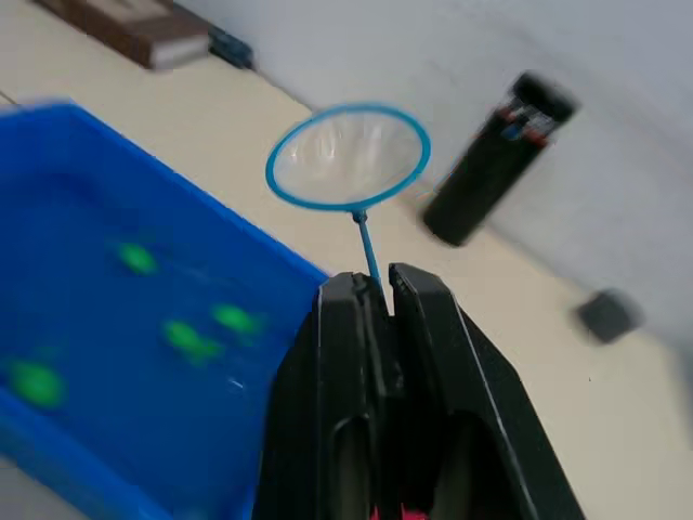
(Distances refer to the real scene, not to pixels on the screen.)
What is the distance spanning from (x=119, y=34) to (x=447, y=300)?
0.635 metres

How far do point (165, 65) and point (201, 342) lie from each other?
451mm

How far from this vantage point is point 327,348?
6.5cm

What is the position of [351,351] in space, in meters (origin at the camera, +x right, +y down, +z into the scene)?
(0.001, 0.014, 0.064)

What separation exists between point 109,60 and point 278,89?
0.256m

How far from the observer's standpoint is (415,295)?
7.4 centimetres

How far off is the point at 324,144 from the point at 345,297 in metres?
0.124

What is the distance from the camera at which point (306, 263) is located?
0.960ft

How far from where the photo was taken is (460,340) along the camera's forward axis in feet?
0.219

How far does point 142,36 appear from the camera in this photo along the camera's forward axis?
1.787ft

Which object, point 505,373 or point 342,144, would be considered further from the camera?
point 342,144

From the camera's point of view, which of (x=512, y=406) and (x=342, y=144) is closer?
(x=512, y=406)

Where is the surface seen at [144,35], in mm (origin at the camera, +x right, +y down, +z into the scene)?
(-264, -288, 548)

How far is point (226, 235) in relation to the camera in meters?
0.301

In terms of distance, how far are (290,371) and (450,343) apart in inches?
0.99

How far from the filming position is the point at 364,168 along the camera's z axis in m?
0.180

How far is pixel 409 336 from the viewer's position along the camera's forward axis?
69mm

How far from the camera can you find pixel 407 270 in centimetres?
9.2

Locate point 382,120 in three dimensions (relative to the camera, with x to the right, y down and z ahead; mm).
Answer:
(16, -60, 187)

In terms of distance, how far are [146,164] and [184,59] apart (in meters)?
0.385
